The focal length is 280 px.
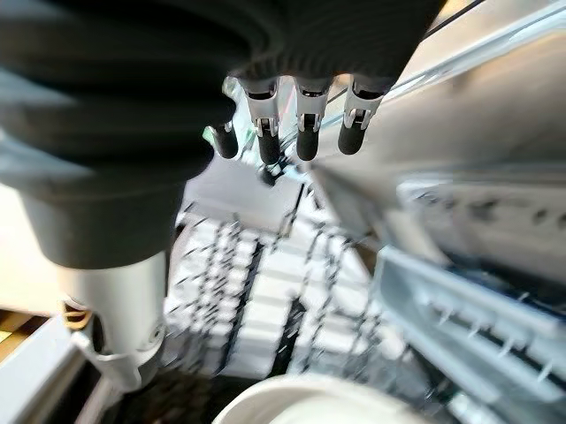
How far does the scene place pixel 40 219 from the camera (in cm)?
5.8

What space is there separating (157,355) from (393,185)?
28.7 centimetres

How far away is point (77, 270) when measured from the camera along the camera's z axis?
67 millimetres

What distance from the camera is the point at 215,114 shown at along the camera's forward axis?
6.1cm

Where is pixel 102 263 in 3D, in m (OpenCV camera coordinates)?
(-0.040, 0.009, 0.067)

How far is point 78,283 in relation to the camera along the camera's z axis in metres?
0.069

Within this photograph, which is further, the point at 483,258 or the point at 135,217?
the point at 483,258

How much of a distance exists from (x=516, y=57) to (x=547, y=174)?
2.88 inches

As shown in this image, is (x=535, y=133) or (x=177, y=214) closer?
(x=177, y=214)

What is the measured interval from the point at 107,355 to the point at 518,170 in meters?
0.249

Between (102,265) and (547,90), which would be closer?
(102,265)

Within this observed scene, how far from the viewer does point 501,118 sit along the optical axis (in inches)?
6.93

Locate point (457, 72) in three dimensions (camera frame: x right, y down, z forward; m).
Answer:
(0.123, -0.100, 0.182)

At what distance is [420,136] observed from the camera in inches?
9.36

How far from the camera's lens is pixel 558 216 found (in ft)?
0.586

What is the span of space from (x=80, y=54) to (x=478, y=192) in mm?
266

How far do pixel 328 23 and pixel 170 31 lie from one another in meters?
0.035

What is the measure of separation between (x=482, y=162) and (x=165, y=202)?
0.232 m

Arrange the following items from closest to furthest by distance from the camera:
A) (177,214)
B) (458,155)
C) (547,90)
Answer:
(177,214) → (547,90) → (458,155)

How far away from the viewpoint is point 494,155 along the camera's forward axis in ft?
0.638

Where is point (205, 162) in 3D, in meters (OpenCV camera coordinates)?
(-0.015, -0.015, 0.065)

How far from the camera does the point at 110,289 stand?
7.2cm

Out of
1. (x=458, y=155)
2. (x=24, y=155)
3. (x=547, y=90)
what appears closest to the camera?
(x=24, y=155)
